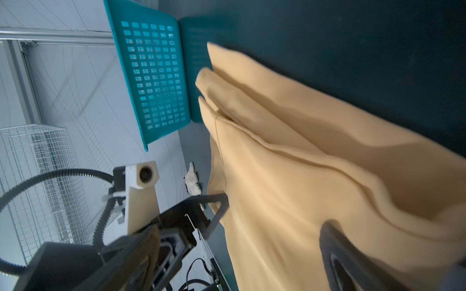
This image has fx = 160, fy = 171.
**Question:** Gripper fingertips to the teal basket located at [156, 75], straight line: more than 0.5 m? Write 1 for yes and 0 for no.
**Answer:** 0

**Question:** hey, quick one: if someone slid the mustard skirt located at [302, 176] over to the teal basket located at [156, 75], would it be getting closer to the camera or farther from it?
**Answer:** Farther.

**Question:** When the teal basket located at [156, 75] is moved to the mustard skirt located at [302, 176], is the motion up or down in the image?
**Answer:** Down.

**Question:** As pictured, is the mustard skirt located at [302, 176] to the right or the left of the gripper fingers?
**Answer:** Right.

